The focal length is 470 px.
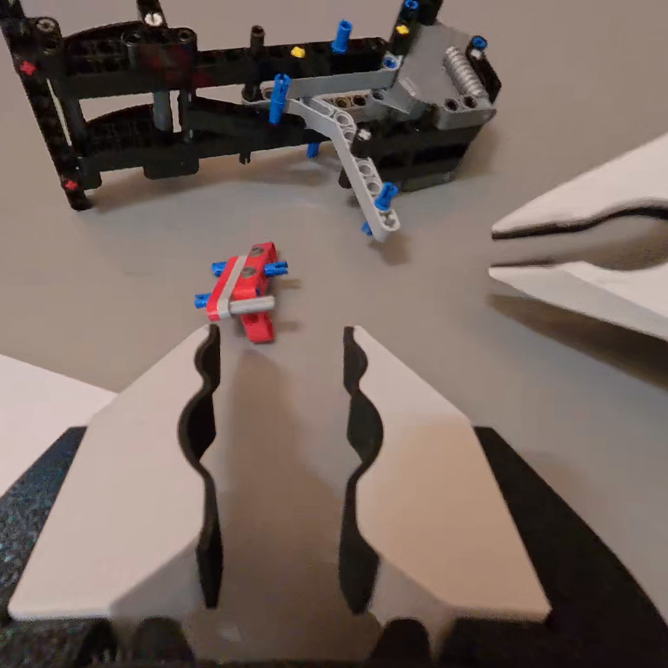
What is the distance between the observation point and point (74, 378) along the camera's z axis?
162 mm

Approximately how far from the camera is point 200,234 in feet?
0.650

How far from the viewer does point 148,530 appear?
68 mm

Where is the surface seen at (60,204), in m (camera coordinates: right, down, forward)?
(-0.120, -0.055, 0.198)

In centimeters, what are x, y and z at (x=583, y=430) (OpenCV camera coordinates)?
(8.7, 3.5, 17.4)

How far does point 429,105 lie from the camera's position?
0.600 feet

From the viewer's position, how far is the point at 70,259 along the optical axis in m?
0.185

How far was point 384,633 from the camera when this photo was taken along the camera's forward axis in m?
0.057

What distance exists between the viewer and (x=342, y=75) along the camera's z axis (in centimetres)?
18.9

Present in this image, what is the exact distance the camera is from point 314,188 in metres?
0.216

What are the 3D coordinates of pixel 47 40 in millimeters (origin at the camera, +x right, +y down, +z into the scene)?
(-86, -86, 140)

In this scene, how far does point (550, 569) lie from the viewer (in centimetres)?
6.9

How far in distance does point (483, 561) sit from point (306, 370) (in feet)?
0.366
